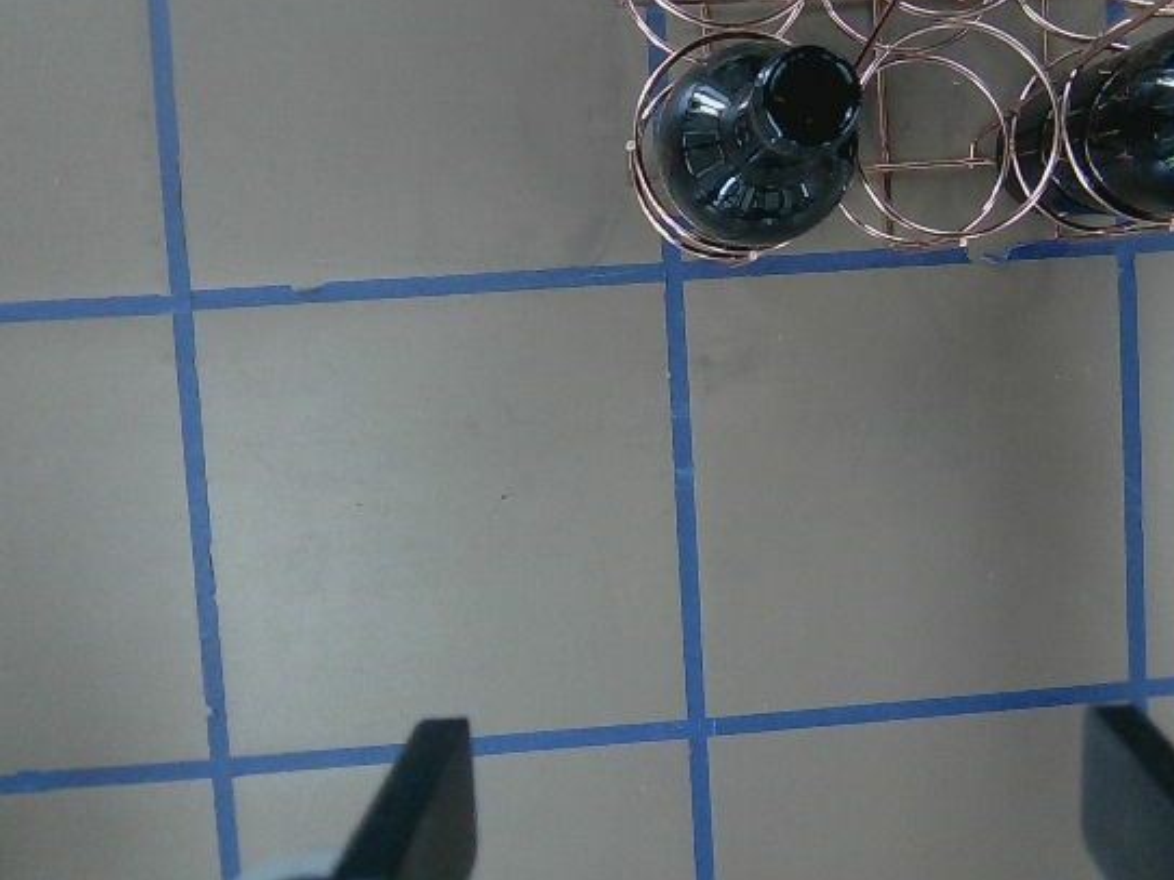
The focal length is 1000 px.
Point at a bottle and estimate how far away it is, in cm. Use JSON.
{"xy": [757, 126], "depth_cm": 26.3}
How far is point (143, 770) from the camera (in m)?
0.510
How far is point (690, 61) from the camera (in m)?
0.507
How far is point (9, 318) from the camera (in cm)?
49.2
